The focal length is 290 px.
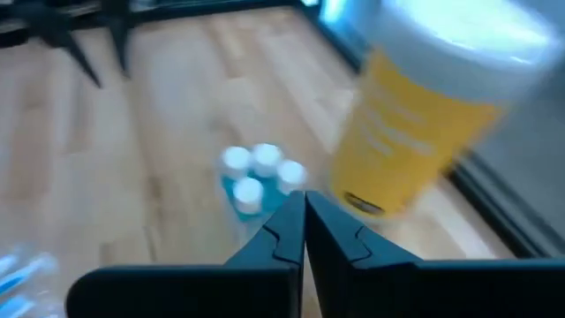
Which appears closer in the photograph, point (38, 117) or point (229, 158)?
point (229, 158)

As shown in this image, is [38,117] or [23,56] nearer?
[38,117]

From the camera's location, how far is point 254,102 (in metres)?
0.421

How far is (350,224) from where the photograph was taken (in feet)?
0.250

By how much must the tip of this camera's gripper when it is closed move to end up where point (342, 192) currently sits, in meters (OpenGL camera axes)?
(0.056, -0.020, -0.195)

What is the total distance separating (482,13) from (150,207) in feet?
1.089

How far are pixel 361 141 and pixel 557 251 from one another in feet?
0.912

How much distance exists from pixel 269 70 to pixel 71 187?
0.317 metres

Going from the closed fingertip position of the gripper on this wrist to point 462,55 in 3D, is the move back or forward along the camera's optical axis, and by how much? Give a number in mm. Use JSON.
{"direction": "forward", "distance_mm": 50}

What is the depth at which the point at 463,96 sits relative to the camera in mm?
174

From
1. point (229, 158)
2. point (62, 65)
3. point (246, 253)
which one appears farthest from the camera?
point (62, 65)

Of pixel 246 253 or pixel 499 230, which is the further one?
pixel 499 230

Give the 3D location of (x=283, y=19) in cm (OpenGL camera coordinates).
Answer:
(0.6, 27.3, -57.1)

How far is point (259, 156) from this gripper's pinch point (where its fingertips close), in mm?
137

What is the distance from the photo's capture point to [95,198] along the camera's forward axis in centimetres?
30.6

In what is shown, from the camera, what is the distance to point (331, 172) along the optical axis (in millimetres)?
319

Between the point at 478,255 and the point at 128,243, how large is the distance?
0.370 meters

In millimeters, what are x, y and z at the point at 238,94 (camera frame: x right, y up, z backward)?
(-62, 91, -425)

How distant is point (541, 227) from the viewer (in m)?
0.342

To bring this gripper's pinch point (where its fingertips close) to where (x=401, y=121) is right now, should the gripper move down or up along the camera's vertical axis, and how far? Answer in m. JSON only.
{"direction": "up", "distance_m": 0.043}

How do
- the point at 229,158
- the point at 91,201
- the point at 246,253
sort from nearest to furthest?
the point at 246,253 < the point at 229,158 < the point at 91,201

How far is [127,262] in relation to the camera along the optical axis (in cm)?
27.1

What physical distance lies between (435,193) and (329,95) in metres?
0.204

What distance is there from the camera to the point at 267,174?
0.793 ft

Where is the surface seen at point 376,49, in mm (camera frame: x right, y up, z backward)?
(70, 78, -209)

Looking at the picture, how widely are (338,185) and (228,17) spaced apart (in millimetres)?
426

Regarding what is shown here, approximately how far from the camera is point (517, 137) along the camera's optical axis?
1.460ft
